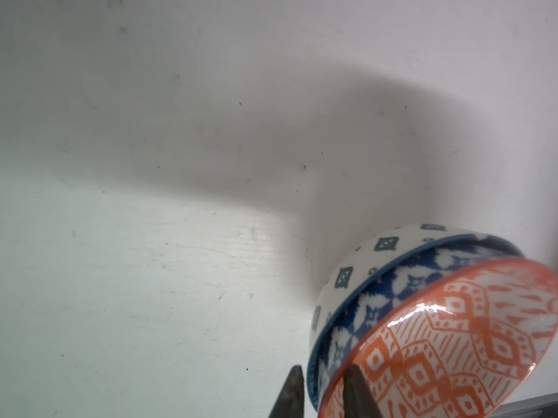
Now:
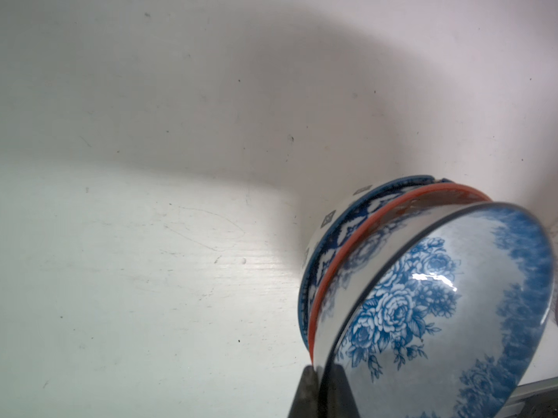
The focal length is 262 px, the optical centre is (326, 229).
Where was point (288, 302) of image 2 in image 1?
[299, 333]
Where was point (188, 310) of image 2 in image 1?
[193, 344]
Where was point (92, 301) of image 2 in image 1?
[92, 339]
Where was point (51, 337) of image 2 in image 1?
[54, 373]
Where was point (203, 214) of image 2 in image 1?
[203, 251]
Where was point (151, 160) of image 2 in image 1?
[142, 198]
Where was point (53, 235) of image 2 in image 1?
[42, 280]
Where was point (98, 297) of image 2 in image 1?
[97, 335]
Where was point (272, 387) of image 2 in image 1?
hidden
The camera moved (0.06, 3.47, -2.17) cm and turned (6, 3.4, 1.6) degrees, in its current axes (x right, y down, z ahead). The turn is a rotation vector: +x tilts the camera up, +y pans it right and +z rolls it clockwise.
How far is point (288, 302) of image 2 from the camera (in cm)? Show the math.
In image 1: (299, 333)
Lens distortion: small, but non-square pixels can throw off triangulation
Depth by eye: about 18.9 cm
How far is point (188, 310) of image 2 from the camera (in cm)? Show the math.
In image 1: (193, 344)
Lens distortion: small, but non-square pixels can throw off triangulation
Depth by eye: about 16.6 cm
